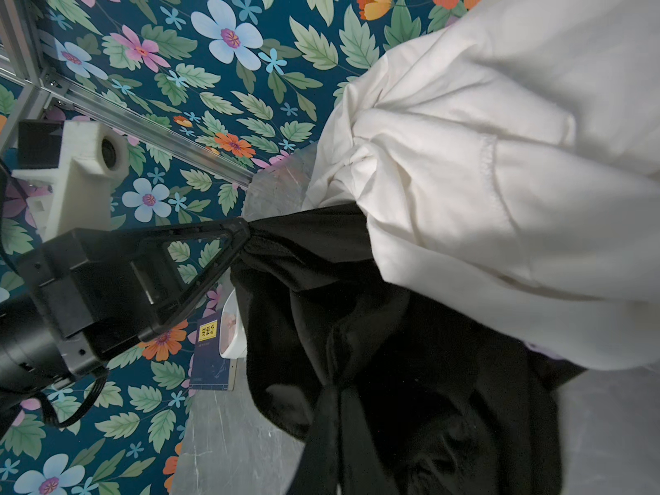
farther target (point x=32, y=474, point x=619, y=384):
Point x=32, y=474.
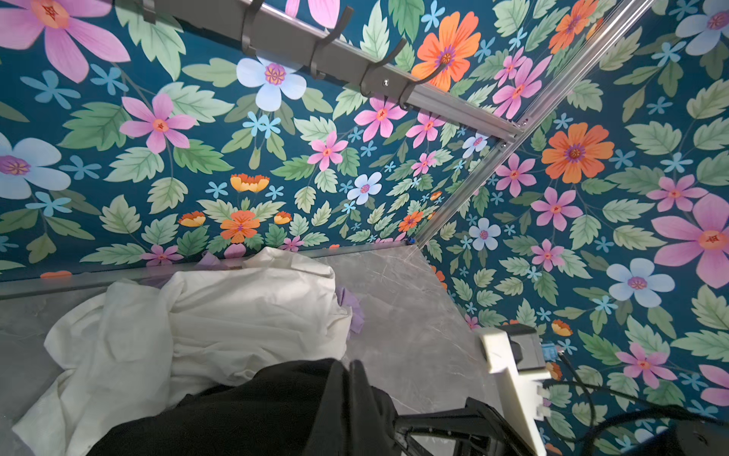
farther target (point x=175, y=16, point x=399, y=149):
Point x=399, y=149.
